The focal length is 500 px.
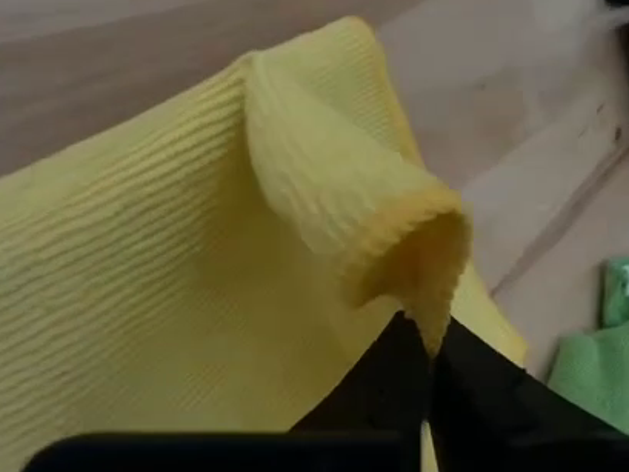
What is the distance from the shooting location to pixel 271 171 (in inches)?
4.02

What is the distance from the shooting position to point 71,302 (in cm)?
10.8

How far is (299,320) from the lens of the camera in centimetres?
13.8

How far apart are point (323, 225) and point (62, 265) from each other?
2.15 inches

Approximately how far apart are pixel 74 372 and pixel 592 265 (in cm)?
26.5

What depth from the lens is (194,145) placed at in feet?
0.369

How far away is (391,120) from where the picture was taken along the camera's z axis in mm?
167

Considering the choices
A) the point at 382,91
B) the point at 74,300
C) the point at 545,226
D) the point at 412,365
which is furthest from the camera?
the point at 545,226

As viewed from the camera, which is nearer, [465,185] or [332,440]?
[332,440]

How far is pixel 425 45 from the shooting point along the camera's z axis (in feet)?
0.656

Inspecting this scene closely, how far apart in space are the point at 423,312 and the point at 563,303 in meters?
0.191

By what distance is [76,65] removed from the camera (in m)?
0.128

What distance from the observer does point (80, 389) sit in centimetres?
11.2

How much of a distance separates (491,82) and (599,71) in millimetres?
121

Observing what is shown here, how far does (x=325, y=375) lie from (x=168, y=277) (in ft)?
0.168

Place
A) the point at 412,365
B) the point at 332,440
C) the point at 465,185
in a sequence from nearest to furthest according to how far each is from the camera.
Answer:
the point at 332,440 → the point at 412,365 → the point at 465,185

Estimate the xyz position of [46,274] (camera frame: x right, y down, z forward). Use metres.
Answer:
(-0.052, 0.008, 0.105)

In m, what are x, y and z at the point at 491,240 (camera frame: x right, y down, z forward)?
(0.080, 0.002, 0.215)

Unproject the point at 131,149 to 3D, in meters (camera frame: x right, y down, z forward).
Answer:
(-0.038, -0.018, 0.112)

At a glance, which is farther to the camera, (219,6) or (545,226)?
(545,226)

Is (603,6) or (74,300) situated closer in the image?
(74,300)

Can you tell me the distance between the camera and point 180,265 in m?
0.119

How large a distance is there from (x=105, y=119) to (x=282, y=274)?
5.8cm
